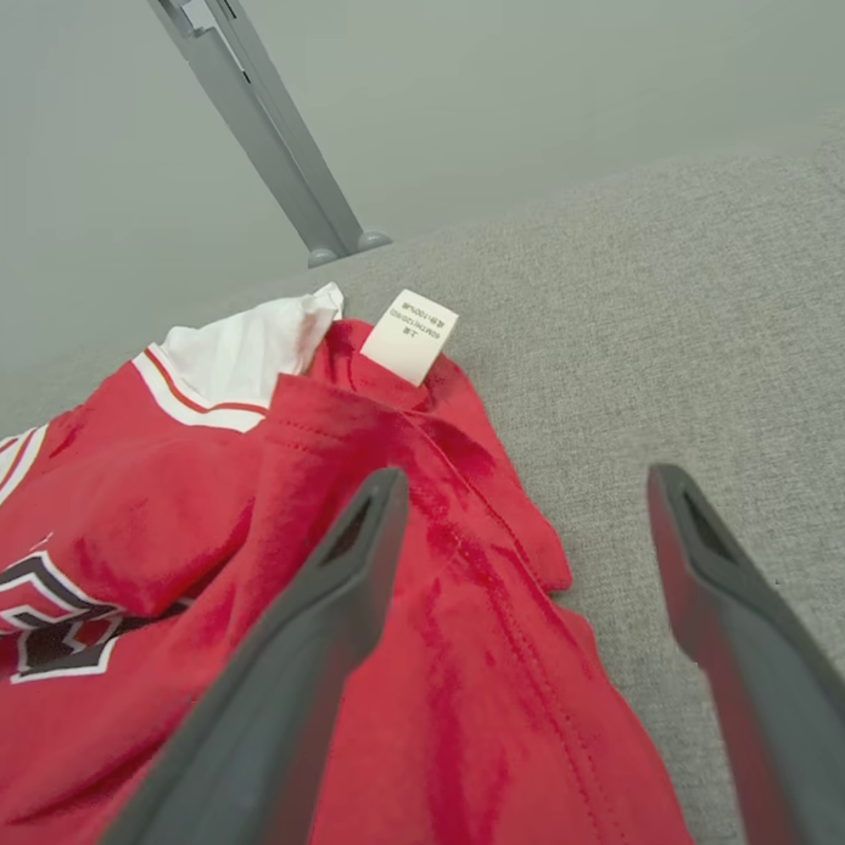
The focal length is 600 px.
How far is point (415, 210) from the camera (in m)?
0.66
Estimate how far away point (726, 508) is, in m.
0.18
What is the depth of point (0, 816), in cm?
16.4
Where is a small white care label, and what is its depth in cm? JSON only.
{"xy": [402, 345], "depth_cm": 22.8}
